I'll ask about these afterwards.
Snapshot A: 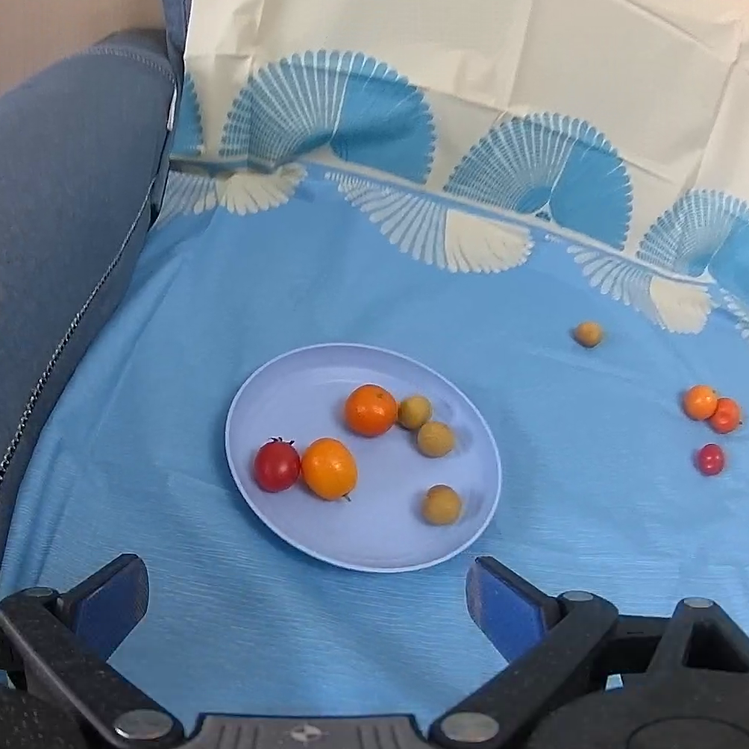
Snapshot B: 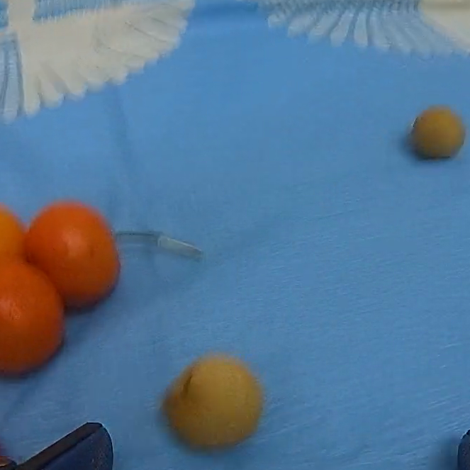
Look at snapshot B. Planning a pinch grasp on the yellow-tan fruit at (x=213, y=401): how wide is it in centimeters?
The physical width of the yellow-tan fruit at (x=213, y=401) comes out to 2.7 centimeters.

